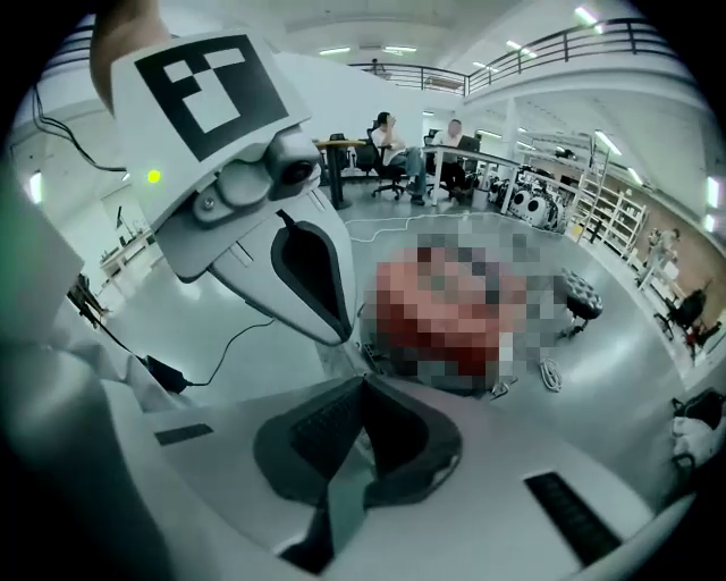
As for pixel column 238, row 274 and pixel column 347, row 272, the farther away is pixel column 347, row 272.
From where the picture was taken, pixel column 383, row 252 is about 46.5 inches away.
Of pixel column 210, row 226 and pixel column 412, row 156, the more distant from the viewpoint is pixel column 412, row 156.
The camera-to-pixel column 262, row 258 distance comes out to 4.4 inches.
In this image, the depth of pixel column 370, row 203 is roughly 84.2 inches.
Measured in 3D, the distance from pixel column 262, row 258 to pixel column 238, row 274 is 0.8 inches.
